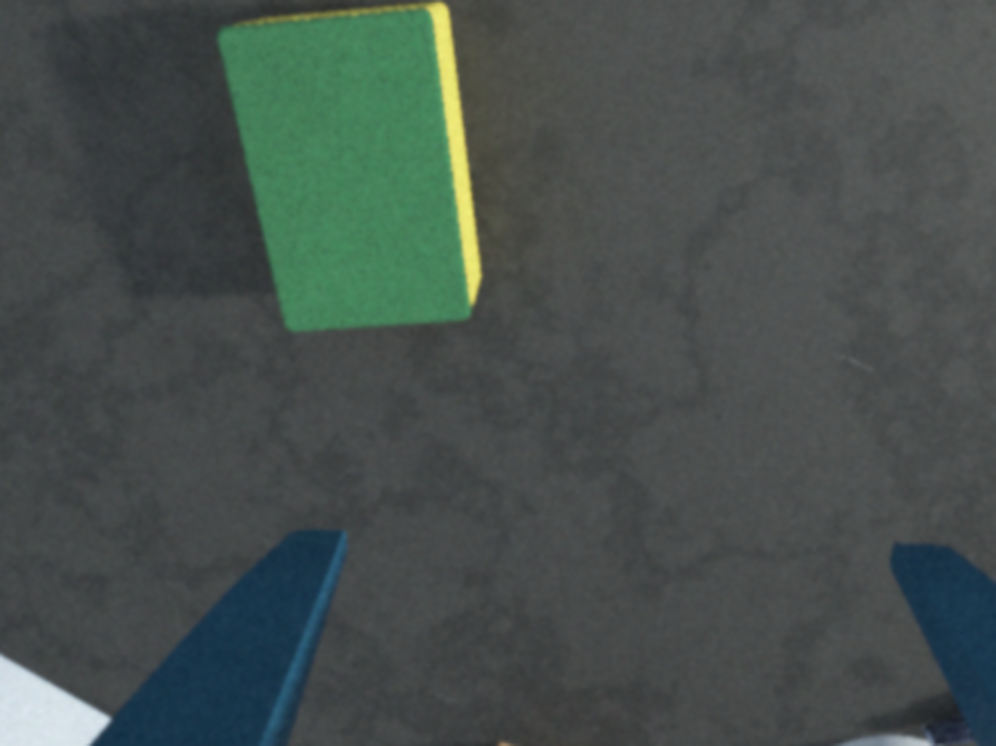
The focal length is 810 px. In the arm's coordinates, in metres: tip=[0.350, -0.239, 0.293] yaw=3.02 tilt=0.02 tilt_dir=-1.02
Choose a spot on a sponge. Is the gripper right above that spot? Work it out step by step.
Sponge: pixel (357, 163)
Spot straight below the gripper: (582, 176)
Error right in the image ≈ -0.070 m
Error up in the image ≈ 0.012 m
Image right, in the arm's axes = (cos(yaw), sin(yaw)) = (cos(3.02), sin(3.02)) = (-0.993, 0.121)
Image up, in the arm's axes = (-sin(yaw), cos(yaw)) = (-0.121, -0.993)
Move = error right · image right + error up · image up = -0.070 · (-0.993, 0.121) + 0.012 · (-0.121, -0.993) = (0.068, -0.020) m
Goal = tip + move = (0.350, -0.239) + (0.068, -0.020) = (0.418, -0.259) m
Length of the move = √(0.068² + (-0.020)²) = 0.071 m
Lined up (within 0.02 m)? 0.071 ≥ 0.02, so no
